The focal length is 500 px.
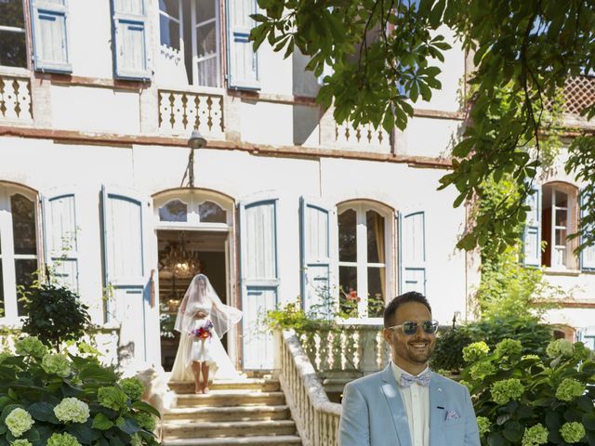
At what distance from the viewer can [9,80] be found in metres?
6.43

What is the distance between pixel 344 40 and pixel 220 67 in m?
4.98

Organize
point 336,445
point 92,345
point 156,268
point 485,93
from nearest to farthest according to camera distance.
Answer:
point 485,93 → point 336,445 → point 92,345 → point 156,268

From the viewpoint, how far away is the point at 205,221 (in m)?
7.22

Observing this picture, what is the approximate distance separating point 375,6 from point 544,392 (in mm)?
2508

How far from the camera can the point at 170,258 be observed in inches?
400

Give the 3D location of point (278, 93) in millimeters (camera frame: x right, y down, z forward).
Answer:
(-286, -1949, 7457)

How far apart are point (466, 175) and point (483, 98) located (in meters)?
0.54

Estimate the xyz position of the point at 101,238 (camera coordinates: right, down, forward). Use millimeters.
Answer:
(-2622, 206, 6648)

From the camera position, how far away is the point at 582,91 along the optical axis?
9070 millimetres

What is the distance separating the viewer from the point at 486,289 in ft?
26.6

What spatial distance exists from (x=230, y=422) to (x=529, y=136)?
4.55 meters

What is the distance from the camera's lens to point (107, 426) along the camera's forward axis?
2264 millimetres

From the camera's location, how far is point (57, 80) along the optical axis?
21.6 ft

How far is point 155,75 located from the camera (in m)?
7.01

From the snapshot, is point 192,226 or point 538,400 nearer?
point 538,400

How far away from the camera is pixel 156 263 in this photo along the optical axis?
6934mm

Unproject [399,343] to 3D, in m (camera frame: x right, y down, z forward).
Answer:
(0.39, 0.47, 1.92)

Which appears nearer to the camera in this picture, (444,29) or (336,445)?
(336,445)

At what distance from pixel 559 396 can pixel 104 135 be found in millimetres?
6099

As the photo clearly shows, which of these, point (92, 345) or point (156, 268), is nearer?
point (92, 345)

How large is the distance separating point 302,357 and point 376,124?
3.20 m

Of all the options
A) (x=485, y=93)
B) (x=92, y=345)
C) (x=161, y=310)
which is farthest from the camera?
(x=161, y=310)
